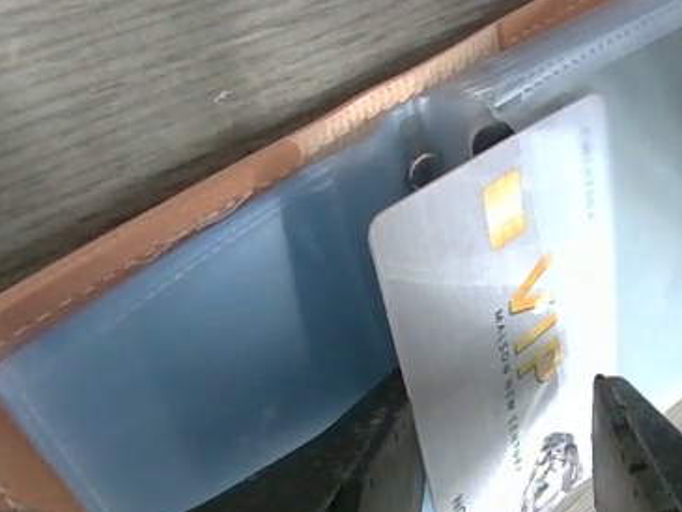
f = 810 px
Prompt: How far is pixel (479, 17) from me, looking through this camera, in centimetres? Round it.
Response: 14 cm

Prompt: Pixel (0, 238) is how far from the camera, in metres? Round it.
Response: 0.11 m

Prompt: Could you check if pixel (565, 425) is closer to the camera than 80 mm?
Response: no

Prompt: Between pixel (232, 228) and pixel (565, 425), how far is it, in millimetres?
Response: 75 mm

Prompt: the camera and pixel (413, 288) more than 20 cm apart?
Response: no

